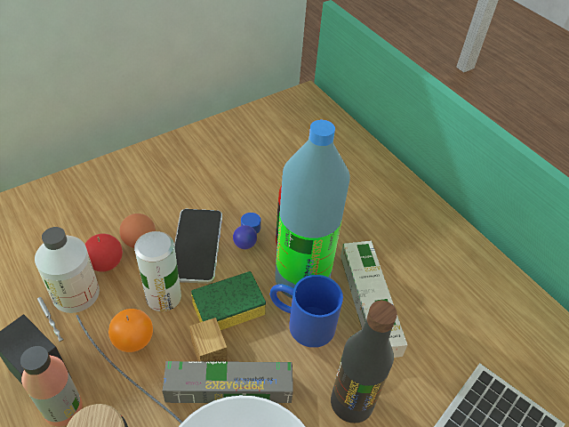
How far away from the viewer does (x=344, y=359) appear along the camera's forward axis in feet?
2.24

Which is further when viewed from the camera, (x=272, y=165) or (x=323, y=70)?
(x=323, y=70)

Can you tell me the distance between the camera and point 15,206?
0.99 meters

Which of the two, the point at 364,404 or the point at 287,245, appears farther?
the point at 287,245

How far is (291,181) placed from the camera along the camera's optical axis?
72.7 centimetres

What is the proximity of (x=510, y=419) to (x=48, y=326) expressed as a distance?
661 millimetres

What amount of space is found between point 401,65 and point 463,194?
0.849ft

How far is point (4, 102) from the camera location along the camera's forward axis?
3.155ft

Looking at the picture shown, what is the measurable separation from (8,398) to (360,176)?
0.68m

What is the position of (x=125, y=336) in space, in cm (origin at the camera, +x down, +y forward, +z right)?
(16.8, 78.2, -21.6)

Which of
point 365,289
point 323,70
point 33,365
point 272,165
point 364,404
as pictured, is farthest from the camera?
point 323,70

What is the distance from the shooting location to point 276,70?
127.7 cm

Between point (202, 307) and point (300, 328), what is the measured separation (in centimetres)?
14.6

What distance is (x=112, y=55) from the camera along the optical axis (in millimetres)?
1019

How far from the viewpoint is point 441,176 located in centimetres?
106.5

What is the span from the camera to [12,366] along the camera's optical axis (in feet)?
2.34

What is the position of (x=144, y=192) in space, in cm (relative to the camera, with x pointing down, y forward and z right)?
(-3.7, 102.5, -25.0)
